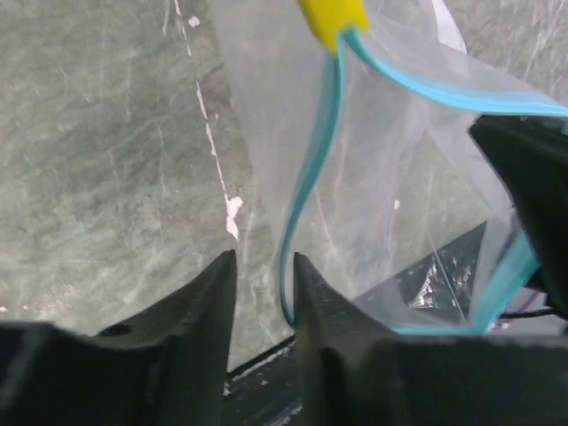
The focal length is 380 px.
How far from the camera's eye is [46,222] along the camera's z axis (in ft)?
0.719

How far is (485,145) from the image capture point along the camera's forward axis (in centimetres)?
14.5

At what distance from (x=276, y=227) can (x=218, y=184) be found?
0.061 m

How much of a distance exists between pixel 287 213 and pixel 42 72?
0.186 meters

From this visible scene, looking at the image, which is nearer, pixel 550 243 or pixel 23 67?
pixel 550 243

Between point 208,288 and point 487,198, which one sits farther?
point 487,198

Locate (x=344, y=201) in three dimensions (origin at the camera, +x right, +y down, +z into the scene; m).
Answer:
(0.054, -0.010, 0.342)

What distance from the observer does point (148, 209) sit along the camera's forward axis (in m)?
0.250

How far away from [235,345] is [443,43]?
344 mm

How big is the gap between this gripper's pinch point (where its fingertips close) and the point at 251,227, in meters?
0.146

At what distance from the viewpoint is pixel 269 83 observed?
0.929 feet

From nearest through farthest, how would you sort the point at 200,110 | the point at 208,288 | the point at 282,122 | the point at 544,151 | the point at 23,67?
the point at 208,288 < the point at 544,151 < the point at 23,67 < the point at 200,110 < the point at 282,122

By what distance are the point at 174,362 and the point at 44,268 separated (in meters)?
0.204

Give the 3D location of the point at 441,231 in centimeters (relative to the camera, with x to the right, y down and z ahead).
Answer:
(17.5, 2.0, 42.6)

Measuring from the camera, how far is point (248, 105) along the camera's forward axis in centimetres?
27.7

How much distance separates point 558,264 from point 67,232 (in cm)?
24.6

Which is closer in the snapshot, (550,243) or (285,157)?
(550,243)

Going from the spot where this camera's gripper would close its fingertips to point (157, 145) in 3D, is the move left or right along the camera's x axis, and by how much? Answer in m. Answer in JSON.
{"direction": "left", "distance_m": 0.074}

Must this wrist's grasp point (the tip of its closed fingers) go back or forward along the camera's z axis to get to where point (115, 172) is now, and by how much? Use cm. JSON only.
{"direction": "forward", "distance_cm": 8.6}

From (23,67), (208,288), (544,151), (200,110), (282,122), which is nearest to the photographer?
(208,288)

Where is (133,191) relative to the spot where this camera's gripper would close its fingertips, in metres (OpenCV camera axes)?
(-0.088, -0.032, 0.094)

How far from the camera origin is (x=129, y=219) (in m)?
0.244

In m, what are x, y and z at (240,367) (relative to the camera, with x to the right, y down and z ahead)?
(-0.036, 0.126, 0.309)

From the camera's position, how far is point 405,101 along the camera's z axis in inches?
14.29

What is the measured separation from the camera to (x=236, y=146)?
0.277 m

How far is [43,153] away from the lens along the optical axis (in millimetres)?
213

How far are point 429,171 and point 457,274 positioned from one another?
13.9cm
